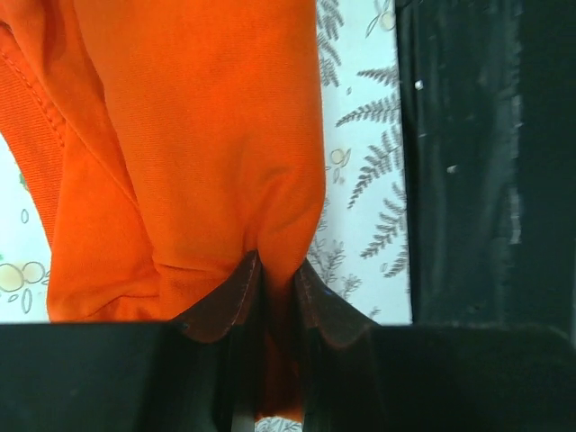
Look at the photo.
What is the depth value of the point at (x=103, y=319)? Looks like 15.1 cm.
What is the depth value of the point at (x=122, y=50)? Looks like 13.2 cm.
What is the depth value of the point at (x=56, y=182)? Looks like 14.8 cm.
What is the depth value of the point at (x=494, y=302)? Looks like 22.4 cm.
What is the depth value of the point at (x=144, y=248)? Looks like 15.1 cm.
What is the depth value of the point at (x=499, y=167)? Looks like 20.9 cm.
